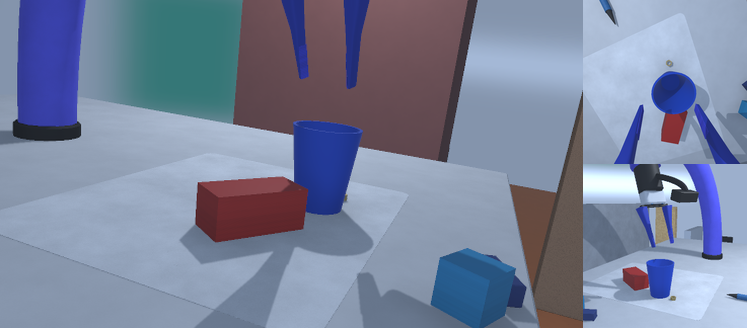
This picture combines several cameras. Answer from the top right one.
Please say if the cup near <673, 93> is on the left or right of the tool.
Right.
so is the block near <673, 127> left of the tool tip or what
No.
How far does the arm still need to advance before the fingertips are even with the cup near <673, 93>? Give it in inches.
3.9in.
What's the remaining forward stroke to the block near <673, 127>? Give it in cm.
5.7cm.
